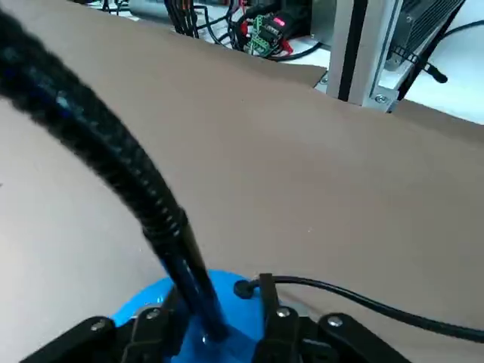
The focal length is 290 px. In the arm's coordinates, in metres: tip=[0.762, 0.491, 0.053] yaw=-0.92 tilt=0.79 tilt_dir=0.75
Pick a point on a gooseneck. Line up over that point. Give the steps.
Gooseneck: at (114, 174)
Where the gripper would land: (228, 288)
Gap right in the image ≈ -0.002 m
Gap up in the image ≈ -0.020 m (measured parallel to the ground, though from here the point appears above the landing spot)
Image right, in the arm's axes = (cos(yaw), sin(yaw)) = (cos(-0.92), sin(-0.92)) = (0.606, -0.796)
Image up, in the arm's axes = (-sin(yaw), cos(yaw)) = (0.796, 0.606)
Move = gap right × image right + gap up × image up = -0.002 × (0.606, -0.796) + (-0.020) × (0.796, 0.606) = (-0.017, -0.011) m
Target = tip + move = (0.762, 0.491) + (-0.017, -0.011) = (0.745, 0.480) m
Distance to move = √((-0.017)² + (-0.011)²) = 0.02025 m
Lined up before the move (within 0.02 m)? 0.02025 ≥ 0.02, so no
